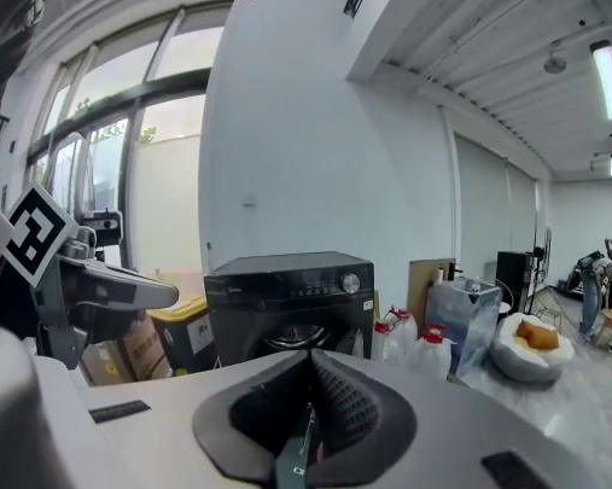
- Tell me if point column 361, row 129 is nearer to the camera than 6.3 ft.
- yep
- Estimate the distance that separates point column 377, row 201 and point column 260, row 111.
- ~3.9 ft
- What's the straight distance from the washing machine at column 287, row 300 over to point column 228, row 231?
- It comes to 3.0 ft.
